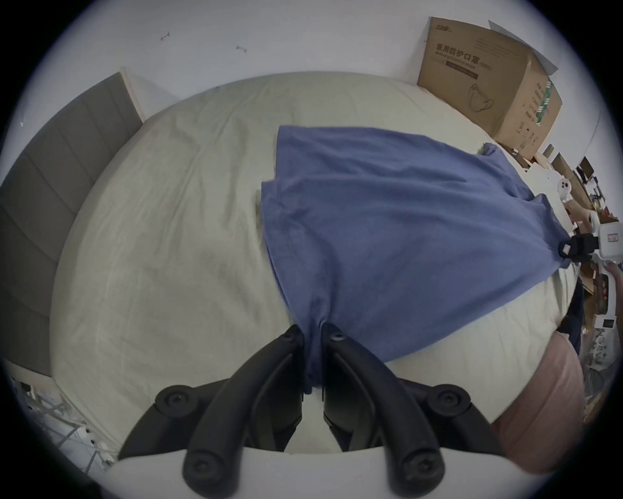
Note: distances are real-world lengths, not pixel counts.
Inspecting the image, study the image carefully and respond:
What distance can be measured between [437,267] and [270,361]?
0.17 metres

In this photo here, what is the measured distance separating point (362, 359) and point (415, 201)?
177 millimetres

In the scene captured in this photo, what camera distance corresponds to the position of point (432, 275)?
0.495 feet

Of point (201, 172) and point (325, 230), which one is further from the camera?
point (201, 172)

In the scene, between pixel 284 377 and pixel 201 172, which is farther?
pixel 201 172

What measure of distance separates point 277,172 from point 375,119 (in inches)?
10.18

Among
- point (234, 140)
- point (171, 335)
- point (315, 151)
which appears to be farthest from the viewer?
point (234, 140)

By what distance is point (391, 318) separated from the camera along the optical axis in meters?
0.14

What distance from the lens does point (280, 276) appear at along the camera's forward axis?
15.2 cm

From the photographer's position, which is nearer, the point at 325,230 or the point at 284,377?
the point at 284,377

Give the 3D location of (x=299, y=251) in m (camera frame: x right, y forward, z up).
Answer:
(-0.011, 0.161, -0.001)

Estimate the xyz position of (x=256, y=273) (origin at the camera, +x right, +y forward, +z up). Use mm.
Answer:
(-50, 161, -21)

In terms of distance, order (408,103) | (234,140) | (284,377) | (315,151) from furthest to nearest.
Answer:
(408,103), (234,140), (315,151), (284,377)

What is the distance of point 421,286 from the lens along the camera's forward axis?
14.8 centimetres

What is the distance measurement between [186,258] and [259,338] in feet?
0.38

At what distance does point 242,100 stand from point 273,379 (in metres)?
0.60

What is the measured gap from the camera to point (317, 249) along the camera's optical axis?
16.2 centimetres

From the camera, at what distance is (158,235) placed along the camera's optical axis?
0.599 feet

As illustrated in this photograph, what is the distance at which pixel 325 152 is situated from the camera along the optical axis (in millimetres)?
210

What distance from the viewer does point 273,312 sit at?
0.15 m

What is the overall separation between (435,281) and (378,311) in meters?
0.07

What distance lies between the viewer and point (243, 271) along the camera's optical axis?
162mm

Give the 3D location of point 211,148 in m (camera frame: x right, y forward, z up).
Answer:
(-0.173, 0.258, 0.175)
